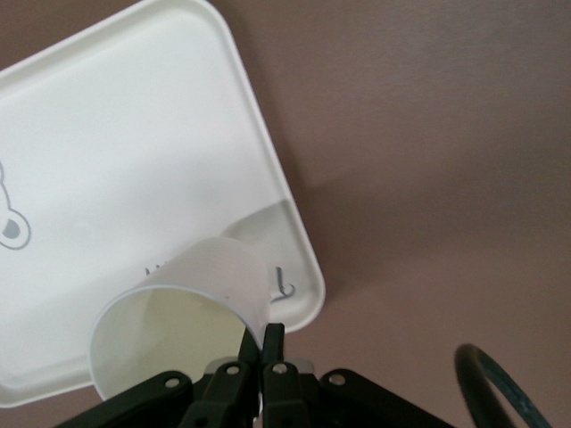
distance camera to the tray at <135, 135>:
0.22 m
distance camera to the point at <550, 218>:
0.21 m
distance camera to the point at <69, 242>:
0.25 m
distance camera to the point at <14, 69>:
0.21 m
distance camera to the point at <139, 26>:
0.20 m
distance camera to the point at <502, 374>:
0.23 m
